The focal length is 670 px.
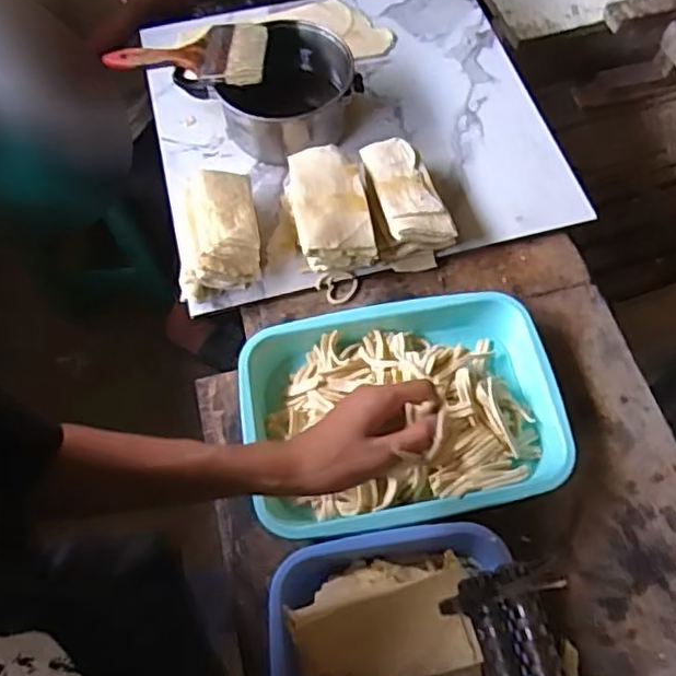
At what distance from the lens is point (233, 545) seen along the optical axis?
65.0 cm

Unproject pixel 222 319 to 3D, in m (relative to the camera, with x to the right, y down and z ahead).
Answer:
(-0.278, -0.044, 1.624)

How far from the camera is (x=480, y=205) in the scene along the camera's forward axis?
0.83 meters

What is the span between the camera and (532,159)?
0.83 meters

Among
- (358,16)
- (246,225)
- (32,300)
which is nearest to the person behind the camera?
(246,225)

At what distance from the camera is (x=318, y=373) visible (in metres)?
0.69

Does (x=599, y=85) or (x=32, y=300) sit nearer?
(x=599, y=85)

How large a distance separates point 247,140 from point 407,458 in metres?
0.50

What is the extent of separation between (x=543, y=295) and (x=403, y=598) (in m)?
0.39

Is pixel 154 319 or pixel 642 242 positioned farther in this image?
pixel 154 319

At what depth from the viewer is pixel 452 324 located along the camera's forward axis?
28.58 inches

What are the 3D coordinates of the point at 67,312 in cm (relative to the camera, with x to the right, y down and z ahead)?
(-62.9, -6.1, 157.9)

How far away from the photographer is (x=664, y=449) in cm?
67.9

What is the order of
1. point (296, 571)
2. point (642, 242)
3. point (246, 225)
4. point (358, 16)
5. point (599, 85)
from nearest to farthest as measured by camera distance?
1. point (296, 571)
2. point (246, 225)
3. point (358, 16)
4. point (642, 242)
5. point (599, 85)

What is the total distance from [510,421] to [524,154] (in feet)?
1.18

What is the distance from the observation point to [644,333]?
1.07m

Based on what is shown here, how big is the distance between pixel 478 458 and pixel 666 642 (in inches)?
8.97

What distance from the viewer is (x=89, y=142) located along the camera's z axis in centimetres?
121.9

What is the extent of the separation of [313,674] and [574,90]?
1255 mm

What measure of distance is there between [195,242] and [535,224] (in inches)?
15.68

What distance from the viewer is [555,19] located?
1.25 m

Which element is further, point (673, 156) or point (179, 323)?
point (179, 323)

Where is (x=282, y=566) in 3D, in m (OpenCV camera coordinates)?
(-0.049, 0.205, 0.613)
